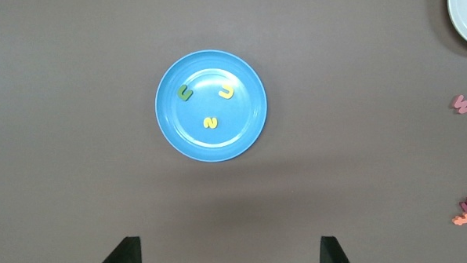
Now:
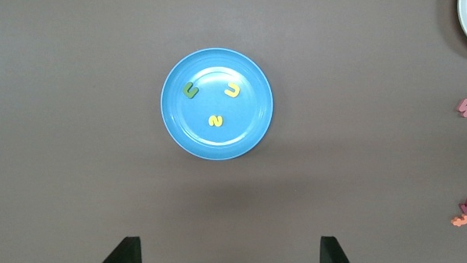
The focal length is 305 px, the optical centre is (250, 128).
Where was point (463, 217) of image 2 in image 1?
[464, 216]
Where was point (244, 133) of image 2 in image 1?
[239, 135]
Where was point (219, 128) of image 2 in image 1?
[214, 130]
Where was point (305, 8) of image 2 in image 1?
[297, 9]
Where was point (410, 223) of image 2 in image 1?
[410, 223]
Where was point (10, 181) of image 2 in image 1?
[7, 188]
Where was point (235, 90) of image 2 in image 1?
[229, 92]
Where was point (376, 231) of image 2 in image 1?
[376, 232]
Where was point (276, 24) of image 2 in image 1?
[269, 26]
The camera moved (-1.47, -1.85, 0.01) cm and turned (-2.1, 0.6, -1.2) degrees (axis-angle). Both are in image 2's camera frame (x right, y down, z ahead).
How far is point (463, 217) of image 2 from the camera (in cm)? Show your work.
In image 1: (464, 216)
Lens distortion: small
Corrected for the turn = (464, 216) rotated by (2.1, -0.6, 1.2) degrees = (455, 208)
Disparity in y = 208 - 217 = -9 px, too small to triangulate
Depth by eye ≈ 59.4 cm
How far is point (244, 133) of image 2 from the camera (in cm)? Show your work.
In image 1: (239, 135)
Lens distortion: small
Corrected for the turn = (239, 135) rotated by (2.1, -0.6, 1.2) degrees = (236, 124)
Disparity in y = 124 - 133 = -9 px, too small to triangulate
Depth by eye ≈ 55.6 cm
